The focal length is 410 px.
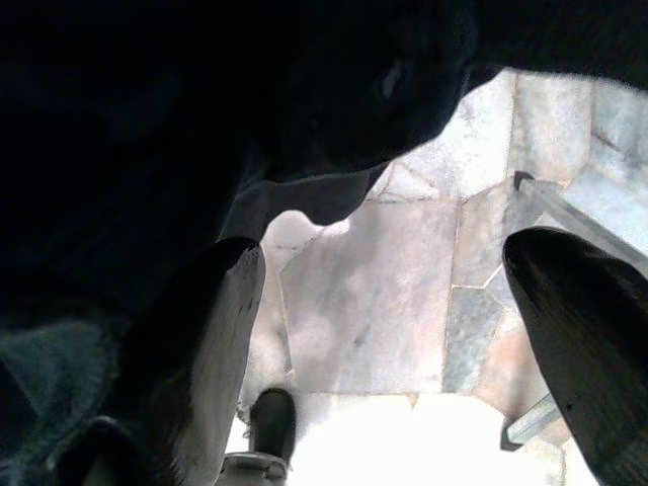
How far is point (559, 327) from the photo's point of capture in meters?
0.08

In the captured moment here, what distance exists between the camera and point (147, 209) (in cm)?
9.1

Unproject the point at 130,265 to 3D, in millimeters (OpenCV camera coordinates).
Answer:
(-42, 6, 88)

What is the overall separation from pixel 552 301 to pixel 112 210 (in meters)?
0.09

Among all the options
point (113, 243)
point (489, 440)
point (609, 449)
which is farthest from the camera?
point (489, 440)

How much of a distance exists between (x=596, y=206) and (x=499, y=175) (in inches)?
6.16

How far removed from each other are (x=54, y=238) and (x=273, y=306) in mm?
571

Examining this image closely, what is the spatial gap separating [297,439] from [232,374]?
0.61 m

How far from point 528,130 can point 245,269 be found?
686mm

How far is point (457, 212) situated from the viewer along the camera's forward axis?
643 mm

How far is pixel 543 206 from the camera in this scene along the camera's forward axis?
25.01 inches

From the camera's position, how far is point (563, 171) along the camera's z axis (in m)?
0.64

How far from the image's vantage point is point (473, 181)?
646mm

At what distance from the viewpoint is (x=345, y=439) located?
0.62 m

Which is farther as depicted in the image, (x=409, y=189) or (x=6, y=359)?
(x=409, y=189)

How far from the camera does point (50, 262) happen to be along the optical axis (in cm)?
7.7

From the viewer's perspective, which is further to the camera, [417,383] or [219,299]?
[417,383]

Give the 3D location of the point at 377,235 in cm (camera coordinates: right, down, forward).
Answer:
(8.1, -0.5, 64.2)

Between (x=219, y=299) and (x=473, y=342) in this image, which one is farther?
(x=473, y=342)

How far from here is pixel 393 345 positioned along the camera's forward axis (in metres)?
0.63

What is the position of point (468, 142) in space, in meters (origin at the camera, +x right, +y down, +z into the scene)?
(0.228, -0.154, 0.653)

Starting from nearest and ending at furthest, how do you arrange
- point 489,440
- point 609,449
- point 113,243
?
1. point 609,449
2. point 113,243
3. point 489,440

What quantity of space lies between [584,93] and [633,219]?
213 mm
